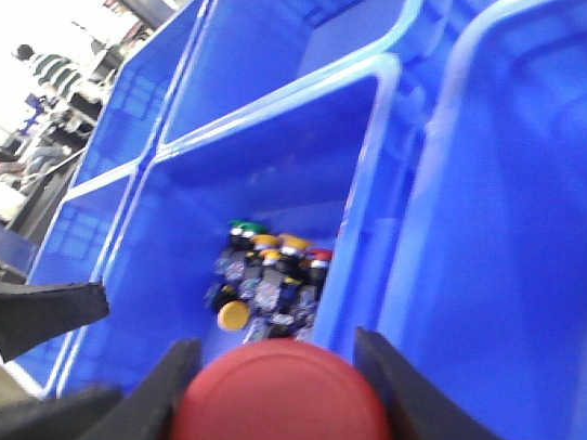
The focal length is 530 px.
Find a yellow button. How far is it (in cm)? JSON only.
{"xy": [233, 315], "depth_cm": 63.7}
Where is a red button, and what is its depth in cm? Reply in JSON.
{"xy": [278, 422], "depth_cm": 8.8}
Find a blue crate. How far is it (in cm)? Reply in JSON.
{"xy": [500, 307], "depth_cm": 27.8}
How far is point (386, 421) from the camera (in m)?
0.09
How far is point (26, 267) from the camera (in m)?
1.06
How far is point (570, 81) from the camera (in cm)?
29.2
